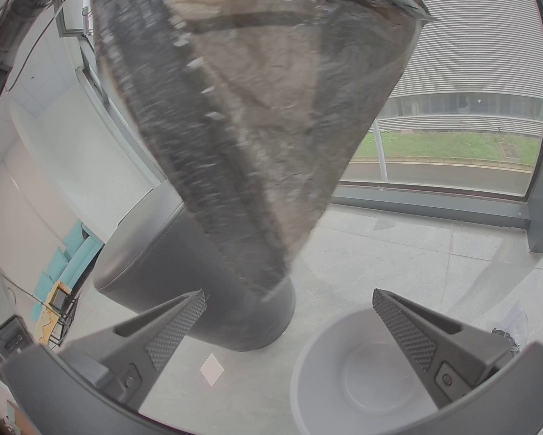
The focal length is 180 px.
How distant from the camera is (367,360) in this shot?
1.003ft

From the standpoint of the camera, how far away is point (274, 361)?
0.42 meters

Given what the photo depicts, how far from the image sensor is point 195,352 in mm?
541

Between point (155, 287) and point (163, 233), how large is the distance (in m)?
0.09

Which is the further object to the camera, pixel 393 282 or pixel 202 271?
pixel 393 282

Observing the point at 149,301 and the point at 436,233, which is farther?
the point at 436,233

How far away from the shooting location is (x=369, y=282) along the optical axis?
0.44m

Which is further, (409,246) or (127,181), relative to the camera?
(127,181)

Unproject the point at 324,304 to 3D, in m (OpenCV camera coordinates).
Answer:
(0.144, 0.244, 0.466)

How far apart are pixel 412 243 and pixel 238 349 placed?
569 millimetres

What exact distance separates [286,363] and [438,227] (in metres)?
0.58

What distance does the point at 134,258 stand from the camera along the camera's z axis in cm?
20.7

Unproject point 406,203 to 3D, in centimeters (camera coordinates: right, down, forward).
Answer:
(42.9, -3.9, 48.1)

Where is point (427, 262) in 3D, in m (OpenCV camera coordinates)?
(0.414, 0.129, 0.376)

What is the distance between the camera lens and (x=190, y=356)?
1.758ft

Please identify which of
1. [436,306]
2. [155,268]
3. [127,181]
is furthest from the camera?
[127,181]

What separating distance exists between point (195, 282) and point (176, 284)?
0.092ft

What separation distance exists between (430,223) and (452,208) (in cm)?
8.3

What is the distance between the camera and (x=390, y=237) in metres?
0.49

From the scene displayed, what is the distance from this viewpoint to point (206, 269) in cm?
26.3

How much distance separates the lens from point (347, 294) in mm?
450

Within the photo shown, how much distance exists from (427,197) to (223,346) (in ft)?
2.36

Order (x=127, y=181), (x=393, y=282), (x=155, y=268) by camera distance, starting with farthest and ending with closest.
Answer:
(x=127, y=181), (x=393, y=282), (x=155, y=268)
